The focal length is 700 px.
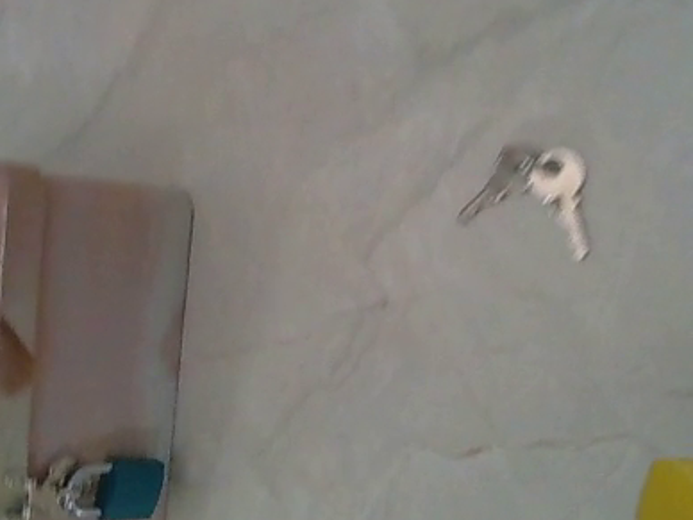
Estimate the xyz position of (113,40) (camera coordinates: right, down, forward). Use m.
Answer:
(-0.120, -0.113, 0.347)

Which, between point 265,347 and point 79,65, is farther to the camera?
point 79,65

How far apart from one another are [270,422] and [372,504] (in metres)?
0.053

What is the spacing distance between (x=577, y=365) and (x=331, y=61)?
135mm

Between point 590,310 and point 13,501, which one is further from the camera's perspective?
point 13,501

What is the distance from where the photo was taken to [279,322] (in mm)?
270

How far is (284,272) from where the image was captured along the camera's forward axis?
26.8 cm

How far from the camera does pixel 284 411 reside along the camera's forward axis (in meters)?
0.266

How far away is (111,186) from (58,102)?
5.66 inches

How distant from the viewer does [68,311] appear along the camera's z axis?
0.260m

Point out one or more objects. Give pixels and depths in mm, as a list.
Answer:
- pink illustrated tin (95, 322): 270 mm
- padlock (109, 488): 277 mm
- key (538, 188): 207 mm

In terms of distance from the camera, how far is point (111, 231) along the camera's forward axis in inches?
10.75

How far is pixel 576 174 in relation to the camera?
7.85 inches

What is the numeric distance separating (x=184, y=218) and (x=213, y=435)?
9.3cm

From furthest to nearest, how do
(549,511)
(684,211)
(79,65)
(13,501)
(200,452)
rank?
(79,65) > (200,452) > (13,501) > (549,511) > (684,211)

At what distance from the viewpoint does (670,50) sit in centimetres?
18.5

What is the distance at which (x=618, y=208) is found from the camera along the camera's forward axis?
0.633 ft

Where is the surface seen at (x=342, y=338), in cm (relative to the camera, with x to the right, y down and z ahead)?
(-0.2, 2.8, 25.0)
